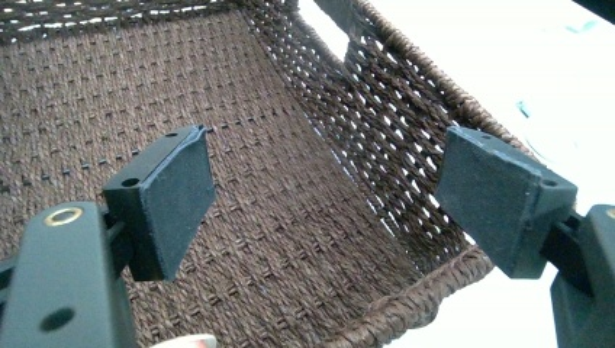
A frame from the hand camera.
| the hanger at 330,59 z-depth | not visible |
| true distance point 137,113 to point 614,152 | 46.5 cm |
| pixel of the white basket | no white basket in this image |
| point 23,219 distance to camera | 20.3 cm |
| depth at the basket at 276,189 | 24.1 cm |
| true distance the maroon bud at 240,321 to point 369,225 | no maroon bud in this image |
